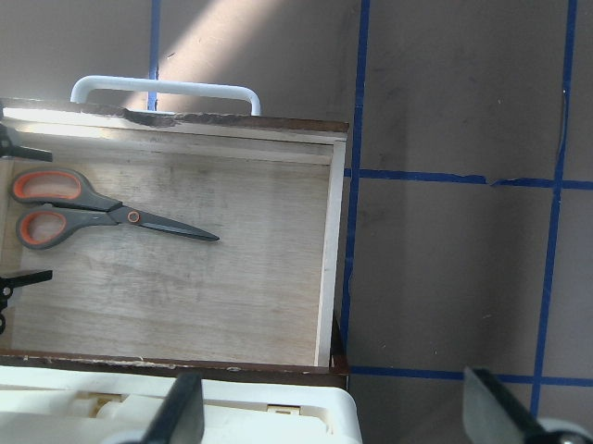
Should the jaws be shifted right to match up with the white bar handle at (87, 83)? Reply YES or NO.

NO

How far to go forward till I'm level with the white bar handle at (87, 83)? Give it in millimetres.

224 mm

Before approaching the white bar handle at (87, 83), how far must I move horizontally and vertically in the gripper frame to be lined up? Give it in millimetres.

left by 195 mm, up by 156 mm

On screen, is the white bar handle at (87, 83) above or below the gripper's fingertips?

above

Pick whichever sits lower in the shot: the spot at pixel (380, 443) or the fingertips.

the spot at pixel (380, 443)

